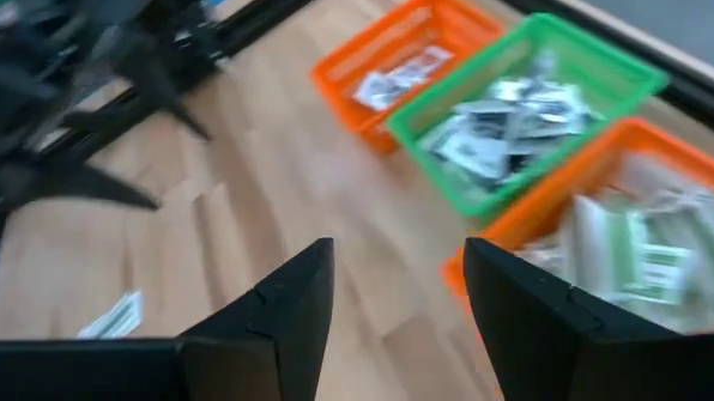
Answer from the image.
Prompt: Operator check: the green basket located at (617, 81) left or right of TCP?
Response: right

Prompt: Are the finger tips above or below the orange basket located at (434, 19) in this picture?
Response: below

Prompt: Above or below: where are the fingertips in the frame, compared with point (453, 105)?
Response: below

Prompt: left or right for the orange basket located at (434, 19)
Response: right

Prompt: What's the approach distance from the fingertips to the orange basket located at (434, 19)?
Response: 333 millimeters

